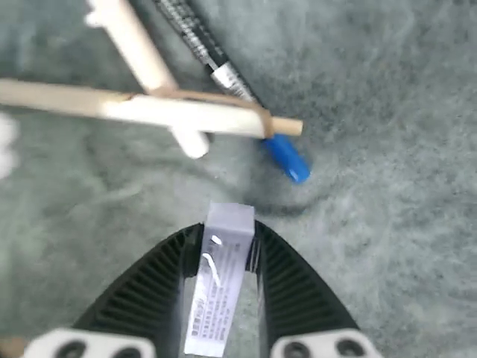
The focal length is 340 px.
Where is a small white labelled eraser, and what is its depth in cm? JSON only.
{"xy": [219, 275], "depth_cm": 12.5}
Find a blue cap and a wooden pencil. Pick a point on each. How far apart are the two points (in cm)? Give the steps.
Blue cap: at (287, 156), depth ≈ 15.0 cm
Wooden pencil: at (74, 97), depth ≈ 14.0 cm
Offset across the image ≈ 9.3 cm
Depth offset = 15.0 - 14.0 = 1.0 cm
Total distance = sqrt(offset across the image^2 + depth offset^2) = sqrt(9.3^2 + 1.0^2) = 9.4 cm
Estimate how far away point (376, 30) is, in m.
0.134
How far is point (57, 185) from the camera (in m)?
0.167
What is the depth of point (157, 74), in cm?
13.8
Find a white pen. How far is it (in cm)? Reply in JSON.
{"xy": [142, 44], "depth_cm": 13.4}
